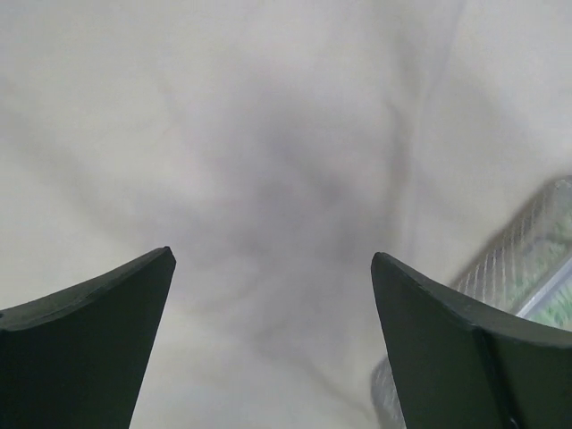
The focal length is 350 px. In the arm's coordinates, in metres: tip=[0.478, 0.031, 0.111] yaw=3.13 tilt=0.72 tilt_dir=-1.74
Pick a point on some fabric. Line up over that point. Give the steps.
Fabric: at (281, 140)
Spot straight below the gripper: (258, 218)
Offset right in the picture ≈ 0.015 m
Offset up in the picture ≈ 0.052 m
Picture right, in the arm's axes = (cos(yaw), sin(yaw)) = (cos(3.13), sin(3.13)) = (-1.000, 0.012)
Picture up, in the arm's axes = (-sin(yaw), cos(yaw)) = (-0.012, -1.000)
Move = offset right · picture right + offset up · picture up = 0.015 · (-1.000, 0.012) + 0.052 · (-0.012, -1.000) = (-0.016, -0.052) m
New position = tip + move = (0.478, 0.031) + (-0.016, -0.052) = (0.462, -0.021) m
Distance to move = √((-0.016)² + (-0.052)²) = 0.054 m
Lined up already (within 0.02 m)? 0.054 ≥ 0.02, so no
